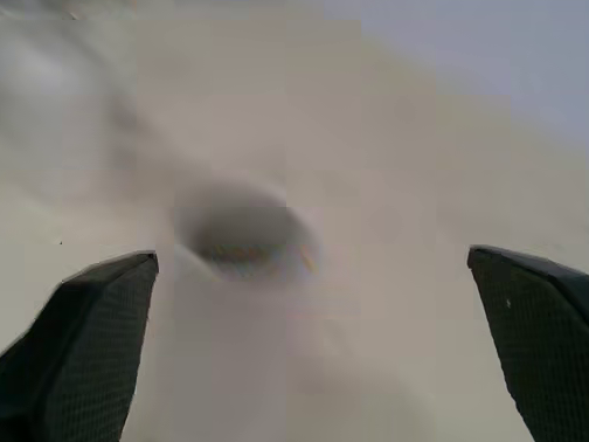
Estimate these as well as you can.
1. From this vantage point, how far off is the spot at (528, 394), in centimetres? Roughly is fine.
8
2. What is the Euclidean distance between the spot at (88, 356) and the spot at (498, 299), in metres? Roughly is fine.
0.08
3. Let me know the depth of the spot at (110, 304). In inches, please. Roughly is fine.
3
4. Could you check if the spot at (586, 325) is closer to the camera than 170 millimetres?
Yes.
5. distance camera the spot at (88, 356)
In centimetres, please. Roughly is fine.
7
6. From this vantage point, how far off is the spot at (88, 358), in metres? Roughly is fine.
0.07
